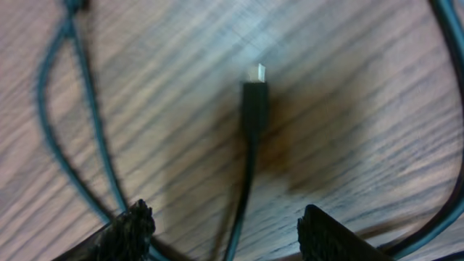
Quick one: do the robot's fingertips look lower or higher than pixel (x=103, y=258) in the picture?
Higher.

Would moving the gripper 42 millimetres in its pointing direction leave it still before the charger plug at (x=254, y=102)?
No.

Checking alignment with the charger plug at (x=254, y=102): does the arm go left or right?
Right.

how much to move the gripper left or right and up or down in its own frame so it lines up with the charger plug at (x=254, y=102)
Right by 11 millimetres, then up by 39 millimetres.

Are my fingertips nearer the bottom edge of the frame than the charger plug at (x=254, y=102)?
Yes.

